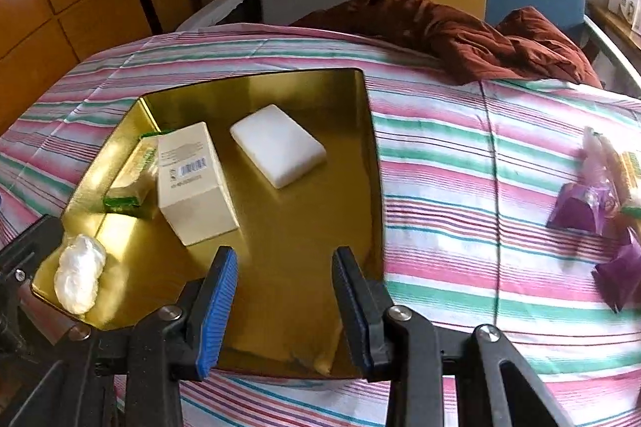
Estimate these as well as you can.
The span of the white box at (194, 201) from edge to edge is 5.2 cm.
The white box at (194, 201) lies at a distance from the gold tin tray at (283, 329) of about 10.9 cm.
